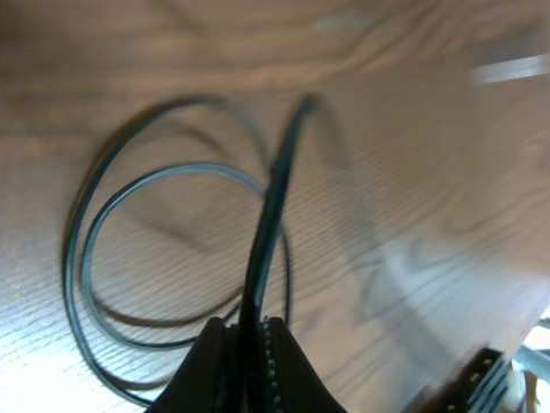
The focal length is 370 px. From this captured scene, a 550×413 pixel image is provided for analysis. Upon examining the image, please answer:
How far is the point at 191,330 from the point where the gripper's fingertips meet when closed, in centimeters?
16.5

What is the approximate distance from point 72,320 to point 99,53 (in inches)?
5.94

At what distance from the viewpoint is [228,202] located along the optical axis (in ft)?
0.853

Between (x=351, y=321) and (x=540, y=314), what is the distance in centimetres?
47.6

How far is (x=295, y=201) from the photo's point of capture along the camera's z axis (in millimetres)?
299

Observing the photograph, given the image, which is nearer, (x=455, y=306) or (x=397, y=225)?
(x=397, y=225)

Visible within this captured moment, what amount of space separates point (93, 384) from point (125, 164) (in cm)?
12.9

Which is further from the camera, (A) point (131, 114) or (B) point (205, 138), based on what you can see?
(B) point (205, 138)

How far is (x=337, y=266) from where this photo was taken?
331 millimetres

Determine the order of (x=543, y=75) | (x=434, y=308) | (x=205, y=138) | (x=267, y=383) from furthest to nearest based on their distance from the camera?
(x=543, y=75) → (x=434, y=308) → (x=205, y=138) → (x=267, y=383)

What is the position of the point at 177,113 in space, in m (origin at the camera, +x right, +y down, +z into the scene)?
(-0.063, -0.060, 0.235)

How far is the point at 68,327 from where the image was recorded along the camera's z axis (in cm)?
19.6

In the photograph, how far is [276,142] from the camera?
0.940ft

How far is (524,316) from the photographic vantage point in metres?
0.599

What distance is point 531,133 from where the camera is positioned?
59.9 centimetres

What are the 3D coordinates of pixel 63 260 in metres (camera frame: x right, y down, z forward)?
(-0.116, 0.030, 0.195)

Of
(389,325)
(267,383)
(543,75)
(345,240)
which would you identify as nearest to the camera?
(267,383)

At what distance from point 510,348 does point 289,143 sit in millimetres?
505

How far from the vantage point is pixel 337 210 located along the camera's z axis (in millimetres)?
330

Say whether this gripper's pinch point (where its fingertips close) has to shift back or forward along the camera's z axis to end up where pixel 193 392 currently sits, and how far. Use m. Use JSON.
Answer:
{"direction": "back", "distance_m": 0.036}

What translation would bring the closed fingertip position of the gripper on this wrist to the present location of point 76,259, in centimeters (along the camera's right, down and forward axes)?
(-10.2, -0.4, 10.3)

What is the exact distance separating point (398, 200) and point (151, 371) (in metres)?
0.278

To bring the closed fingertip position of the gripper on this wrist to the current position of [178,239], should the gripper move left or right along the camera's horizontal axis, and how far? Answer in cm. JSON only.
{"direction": "left", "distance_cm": 5.5}

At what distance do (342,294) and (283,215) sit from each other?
3.91 inches

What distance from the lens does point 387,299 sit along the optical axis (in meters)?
0.379

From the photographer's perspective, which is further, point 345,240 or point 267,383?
point 345,240

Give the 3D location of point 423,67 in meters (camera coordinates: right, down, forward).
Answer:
(0.158, -0.149, 0.411)
